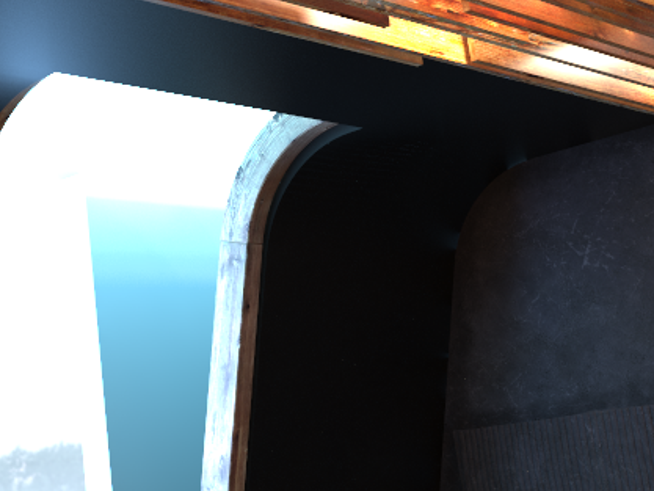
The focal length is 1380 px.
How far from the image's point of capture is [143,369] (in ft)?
24.1

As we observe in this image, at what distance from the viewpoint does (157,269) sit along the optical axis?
298 inches

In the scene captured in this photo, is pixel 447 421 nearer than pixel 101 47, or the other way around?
pixel 101 47

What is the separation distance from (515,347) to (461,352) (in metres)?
0.33

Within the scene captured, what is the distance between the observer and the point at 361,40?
14.8 feet

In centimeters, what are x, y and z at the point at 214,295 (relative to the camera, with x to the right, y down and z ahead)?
(-65, 28, 788)

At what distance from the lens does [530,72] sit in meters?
5.17

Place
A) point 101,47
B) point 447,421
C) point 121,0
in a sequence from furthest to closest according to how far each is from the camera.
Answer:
point 447,421
point 101,47
point 121,0

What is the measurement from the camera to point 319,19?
435 centimetres

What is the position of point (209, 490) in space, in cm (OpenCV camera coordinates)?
(-55, 113, 647)

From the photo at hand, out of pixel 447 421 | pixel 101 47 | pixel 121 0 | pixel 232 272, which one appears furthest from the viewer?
pixel 447 421

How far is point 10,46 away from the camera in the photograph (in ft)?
14.6

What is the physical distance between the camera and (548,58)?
16.5ft

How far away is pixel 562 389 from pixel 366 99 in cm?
227

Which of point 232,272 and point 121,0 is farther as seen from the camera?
point 232,272

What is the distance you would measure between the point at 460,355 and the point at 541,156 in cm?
116

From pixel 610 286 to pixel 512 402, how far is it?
83cm

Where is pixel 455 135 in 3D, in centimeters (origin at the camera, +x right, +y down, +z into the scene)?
(60, -52, 656)

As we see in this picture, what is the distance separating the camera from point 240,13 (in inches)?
163

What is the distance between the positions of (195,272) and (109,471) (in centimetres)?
131

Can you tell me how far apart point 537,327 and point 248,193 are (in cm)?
183

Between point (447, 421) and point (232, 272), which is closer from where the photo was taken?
point (232, 272)

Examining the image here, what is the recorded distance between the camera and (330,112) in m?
5.79
